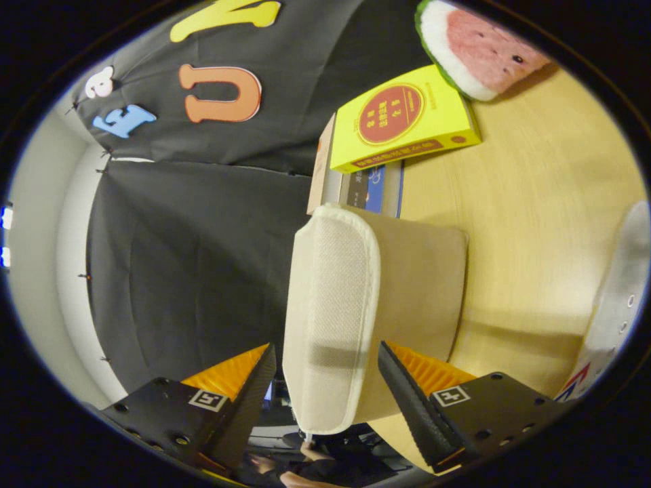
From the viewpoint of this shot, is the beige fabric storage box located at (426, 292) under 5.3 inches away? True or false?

False.

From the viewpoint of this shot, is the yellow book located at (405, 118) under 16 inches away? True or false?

True.

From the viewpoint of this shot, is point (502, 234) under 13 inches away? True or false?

True.

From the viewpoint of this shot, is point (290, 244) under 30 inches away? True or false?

False.

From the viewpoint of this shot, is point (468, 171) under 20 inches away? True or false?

True.

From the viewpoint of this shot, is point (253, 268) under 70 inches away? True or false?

True.

